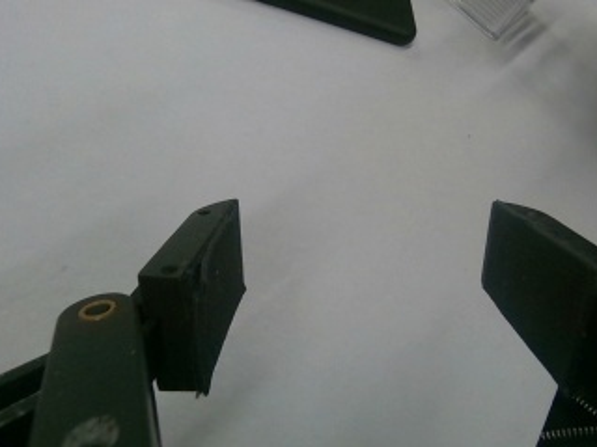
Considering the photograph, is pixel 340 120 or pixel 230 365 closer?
pixel 230 365

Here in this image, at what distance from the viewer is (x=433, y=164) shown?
0.233m

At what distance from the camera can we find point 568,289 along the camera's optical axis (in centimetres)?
7.5

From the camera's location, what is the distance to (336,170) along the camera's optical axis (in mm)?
209

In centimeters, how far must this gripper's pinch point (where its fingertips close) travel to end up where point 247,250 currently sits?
7.5

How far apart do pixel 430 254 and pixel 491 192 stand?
0.228 ft

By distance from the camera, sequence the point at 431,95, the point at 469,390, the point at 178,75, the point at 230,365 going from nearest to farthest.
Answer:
the point at 230,365
the point at 469,390
the point at 178,75
the point at 431,95

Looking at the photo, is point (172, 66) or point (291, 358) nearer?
point (291, 358)

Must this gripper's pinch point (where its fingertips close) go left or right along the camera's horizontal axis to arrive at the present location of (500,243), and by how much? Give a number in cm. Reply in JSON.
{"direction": "right", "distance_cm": 3.5}

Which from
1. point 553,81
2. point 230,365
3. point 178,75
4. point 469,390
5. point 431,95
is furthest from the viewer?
point 553,81

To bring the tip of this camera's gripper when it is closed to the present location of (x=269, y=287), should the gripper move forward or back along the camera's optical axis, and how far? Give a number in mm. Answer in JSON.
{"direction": "forward", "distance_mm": 59}

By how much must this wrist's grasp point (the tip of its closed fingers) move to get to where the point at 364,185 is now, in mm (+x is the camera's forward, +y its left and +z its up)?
(99, -18, 22)

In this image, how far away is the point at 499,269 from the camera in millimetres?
101

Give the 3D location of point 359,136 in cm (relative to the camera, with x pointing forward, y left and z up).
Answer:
(22.4, -3.4, 4.8)

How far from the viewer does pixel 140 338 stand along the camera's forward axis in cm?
6.6

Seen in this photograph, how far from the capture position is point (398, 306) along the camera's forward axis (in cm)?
18.4

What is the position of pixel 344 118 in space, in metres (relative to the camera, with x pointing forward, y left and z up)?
(0.227, -0.026, 0.059)

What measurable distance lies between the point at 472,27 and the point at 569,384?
0.322 m

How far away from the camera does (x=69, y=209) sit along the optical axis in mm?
160

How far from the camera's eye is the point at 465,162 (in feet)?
0.795

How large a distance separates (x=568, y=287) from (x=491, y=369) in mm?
128

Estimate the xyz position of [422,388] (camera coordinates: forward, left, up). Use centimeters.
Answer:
(16.9, -5.3, -7.0)

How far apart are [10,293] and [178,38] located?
14.7 centimetres

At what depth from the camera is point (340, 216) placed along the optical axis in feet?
0.644

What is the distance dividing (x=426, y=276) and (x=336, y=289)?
4.9 centimetres

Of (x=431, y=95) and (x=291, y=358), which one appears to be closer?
(x=291, y=358)

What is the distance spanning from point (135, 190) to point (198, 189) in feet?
0.084
